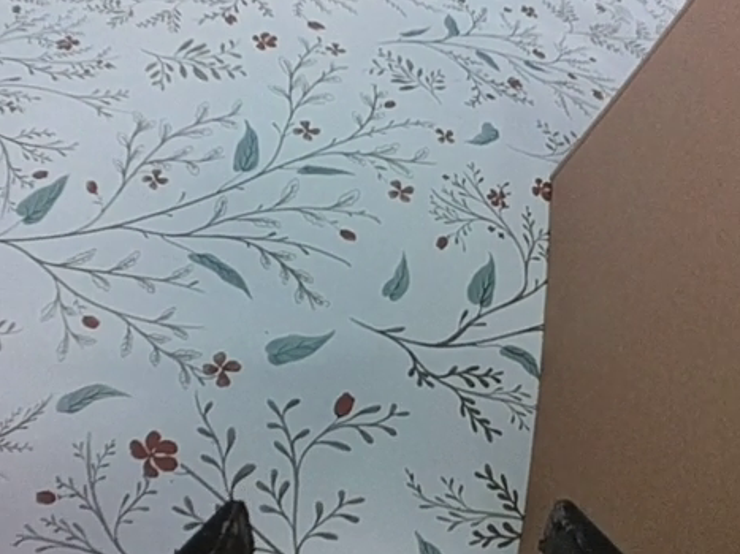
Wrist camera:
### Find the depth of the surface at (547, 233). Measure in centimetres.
30

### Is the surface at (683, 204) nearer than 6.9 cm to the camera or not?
no

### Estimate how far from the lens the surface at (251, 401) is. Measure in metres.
0.22

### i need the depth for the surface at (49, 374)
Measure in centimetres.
20

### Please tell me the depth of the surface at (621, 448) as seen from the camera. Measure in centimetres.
17

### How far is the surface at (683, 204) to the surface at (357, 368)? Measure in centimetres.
15

